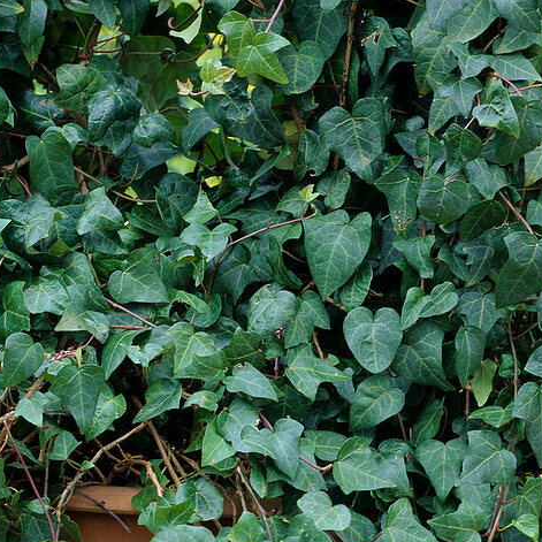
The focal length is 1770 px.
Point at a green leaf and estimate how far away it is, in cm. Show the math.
Pixel: (335, 247)
Opposite edges: (320, 294), (348, 215)
Apparent size = √((348 - 320)² + (294 - 215)²) = 84 px
Physical size ≈ 7.2 cm
Distance from the camera = focal length · physical size / apparent size = 1770 · 7.2 / 84 = 151.7 cm
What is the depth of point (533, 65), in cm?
151.2
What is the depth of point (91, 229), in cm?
158.1
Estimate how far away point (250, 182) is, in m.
1.63
